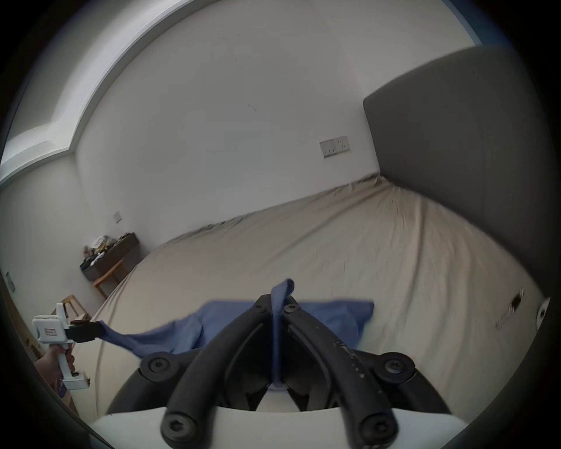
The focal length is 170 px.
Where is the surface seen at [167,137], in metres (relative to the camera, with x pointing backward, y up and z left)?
(-0.906, 0.632, 0.820)

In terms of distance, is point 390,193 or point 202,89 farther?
point 202,89

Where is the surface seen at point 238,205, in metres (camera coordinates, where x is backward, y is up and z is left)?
(-1.102, 0.134, 0.285)

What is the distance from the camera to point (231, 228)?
38.43 inches

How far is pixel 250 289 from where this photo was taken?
0.45 metres

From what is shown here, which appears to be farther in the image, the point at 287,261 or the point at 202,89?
the point at 202,89

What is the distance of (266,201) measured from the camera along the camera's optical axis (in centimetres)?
107.8

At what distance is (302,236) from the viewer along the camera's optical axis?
616 millimetres

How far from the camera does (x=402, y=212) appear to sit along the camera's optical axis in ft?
1.64

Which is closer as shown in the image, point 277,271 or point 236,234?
point 277,271

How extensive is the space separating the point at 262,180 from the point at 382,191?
69.9 centimetres

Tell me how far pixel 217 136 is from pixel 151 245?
127.4 centimetres

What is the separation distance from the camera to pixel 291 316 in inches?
3.16

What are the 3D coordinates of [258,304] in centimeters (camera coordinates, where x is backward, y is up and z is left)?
(-9.4, -4.9, 1.4)

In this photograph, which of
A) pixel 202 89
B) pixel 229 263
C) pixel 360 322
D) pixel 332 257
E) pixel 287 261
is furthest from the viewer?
pixel 202 89

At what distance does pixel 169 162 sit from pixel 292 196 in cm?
93.1

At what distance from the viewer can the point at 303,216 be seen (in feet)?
2.56

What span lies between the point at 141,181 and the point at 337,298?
1601mm

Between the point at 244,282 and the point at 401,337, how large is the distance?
1.416ft

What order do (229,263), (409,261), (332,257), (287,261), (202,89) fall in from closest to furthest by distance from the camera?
1. (409,261)
2. (332,257)
3. (287,261)
4. (229,263)
5. (202,89)

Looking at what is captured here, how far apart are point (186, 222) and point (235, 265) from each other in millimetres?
865

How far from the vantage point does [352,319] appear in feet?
0.79

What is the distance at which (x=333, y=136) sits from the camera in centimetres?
86.8
